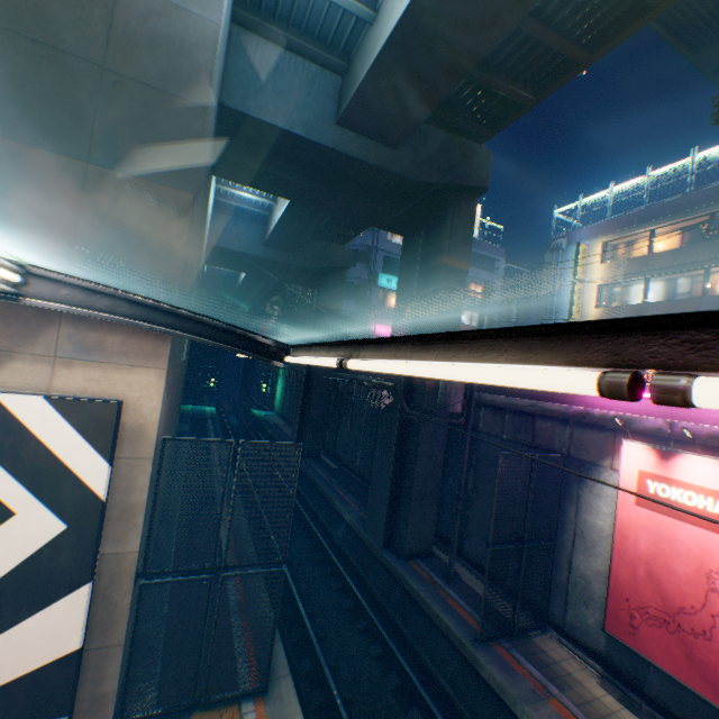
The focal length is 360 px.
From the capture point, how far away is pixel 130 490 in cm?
584

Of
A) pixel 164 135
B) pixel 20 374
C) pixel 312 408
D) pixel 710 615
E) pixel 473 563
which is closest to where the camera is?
pixel 20 374

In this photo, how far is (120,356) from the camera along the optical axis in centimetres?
575

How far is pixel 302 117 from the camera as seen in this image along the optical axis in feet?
34.6

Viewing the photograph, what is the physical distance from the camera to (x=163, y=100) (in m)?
5.93

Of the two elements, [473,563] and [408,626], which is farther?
[473,563]

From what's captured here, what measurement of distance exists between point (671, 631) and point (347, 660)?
745 cm

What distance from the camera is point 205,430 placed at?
1173 inches

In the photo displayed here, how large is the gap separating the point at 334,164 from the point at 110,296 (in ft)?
31.1

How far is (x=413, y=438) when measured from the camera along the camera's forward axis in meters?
13.3

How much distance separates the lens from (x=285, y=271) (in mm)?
25562

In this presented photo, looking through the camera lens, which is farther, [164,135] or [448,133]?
[448,133]

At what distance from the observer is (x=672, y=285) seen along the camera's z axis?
21.1 m

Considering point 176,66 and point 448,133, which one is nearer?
point 176,66

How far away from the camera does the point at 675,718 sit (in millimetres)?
7418

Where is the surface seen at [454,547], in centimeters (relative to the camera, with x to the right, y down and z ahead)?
(315, 624, 1191)

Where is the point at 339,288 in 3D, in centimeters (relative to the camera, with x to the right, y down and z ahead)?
(-144, -522, 2628)

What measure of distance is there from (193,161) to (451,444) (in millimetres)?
12922

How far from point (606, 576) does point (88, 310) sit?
39.6ft

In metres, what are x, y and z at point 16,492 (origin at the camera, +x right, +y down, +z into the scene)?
(-4.38, 1.70, 4.59)

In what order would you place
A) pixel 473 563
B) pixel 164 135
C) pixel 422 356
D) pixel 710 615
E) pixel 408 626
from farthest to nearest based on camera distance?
1. pixel 473 563
2. pixel 408 626
3. pixel 710 615
4. pixel 164 135
5. pixel 422 356

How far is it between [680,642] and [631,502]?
253cm

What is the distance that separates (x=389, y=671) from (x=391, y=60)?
15340 mm
